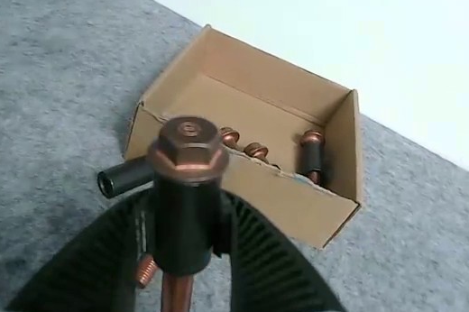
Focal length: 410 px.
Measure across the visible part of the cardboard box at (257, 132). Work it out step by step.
Actual size: about 15.1 cm
Edge pixels: (153, 83), (361, 181)
Apparent size = sqrt((361 - 153)^2 + (181 - 83)^2) = 230 px
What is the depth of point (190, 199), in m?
0.10
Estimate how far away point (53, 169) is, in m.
0.26
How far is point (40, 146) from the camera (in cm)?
26.8
